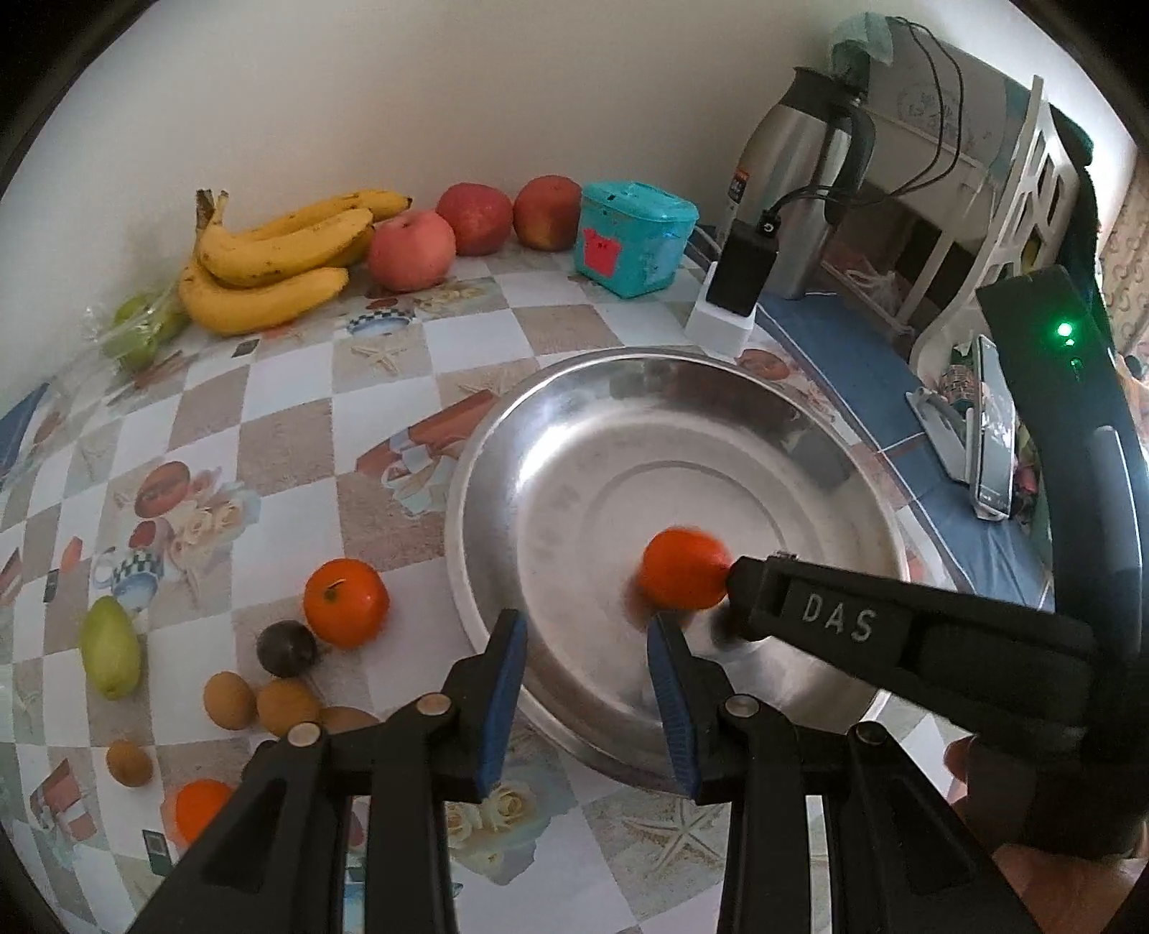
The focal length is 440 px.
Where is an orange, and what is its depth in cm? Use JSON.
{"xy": [683, 575], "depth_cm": 17.4}
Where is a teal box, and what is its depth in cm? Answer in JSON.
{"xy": [633, 238], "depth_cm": 29.2}
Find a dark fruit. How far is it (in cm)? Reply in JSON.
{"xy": [286, 649], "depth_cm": 13.9}
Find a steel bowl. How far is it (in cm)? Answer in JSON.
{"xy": [503, 460], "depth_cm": 20.5}
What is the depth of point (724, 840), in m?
0.140
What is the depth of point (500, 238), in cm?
34.8
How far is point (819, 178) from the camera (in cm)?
29.3
